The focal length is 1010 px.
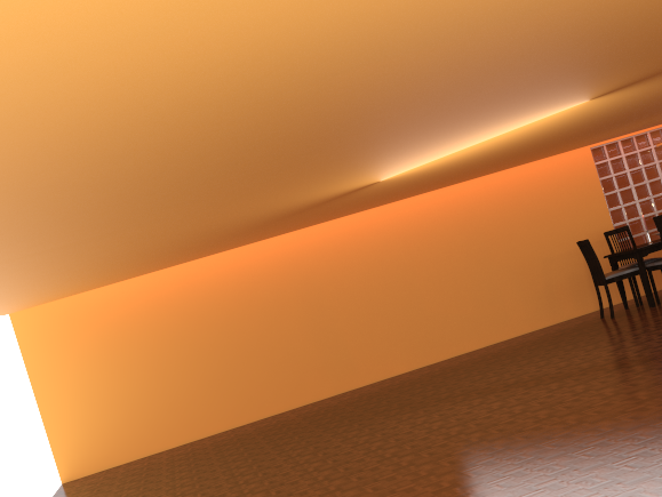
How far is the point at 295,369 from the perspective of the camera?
10.3 metres

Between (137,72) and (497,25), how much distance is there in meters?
1.35

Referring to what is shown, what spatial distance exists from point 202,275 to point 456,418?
4.41 m

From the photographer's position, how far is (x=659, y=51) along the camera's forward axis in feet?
17.3

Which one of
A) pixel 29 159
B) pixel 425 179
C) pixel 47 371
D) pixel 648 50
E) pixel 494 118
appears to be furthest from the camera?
pixel 47 371

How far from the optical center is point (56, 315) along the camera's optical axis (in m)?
10.0

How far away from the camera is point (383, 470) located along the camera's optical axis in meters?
5.50

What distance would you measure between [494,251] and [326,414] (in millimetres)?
2931

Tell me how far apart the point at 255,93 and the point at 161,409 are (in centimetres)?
719

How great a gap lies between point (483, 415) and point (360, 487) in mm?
1373

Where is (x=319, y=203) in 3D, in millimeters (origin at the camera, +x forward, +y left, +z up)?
(7980, 88, 346)

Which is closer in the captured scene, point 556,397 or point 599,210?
point 556,397

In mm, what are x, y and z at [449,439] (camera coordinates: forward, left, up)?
(5828, -692, -1110)

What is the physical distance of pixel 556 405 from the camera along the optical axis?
19.3 ft

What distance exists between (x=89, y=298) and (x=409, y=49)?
7253 mm

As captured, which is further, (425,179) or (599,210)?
(599,210)

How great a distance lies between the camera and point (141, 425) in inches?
396

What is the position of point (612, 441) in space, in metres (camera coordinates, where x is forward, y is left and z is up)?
(4.51, -1.27, -0.87)

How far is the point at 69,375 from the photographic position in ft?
32.8

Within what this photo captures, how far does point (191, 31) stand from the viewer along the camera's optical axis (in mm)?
2496

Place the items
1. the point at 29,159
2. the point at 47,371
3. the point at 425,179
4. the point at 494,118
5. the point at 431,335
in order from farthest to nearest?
1. the point at 431,335
2. the point at 47,371
3. the point at 425,179
4. the point at 494,118
5. the point at 29,159

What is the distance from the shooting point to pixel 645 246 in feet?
31.6

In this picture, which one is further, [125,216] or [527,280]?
[527,280]
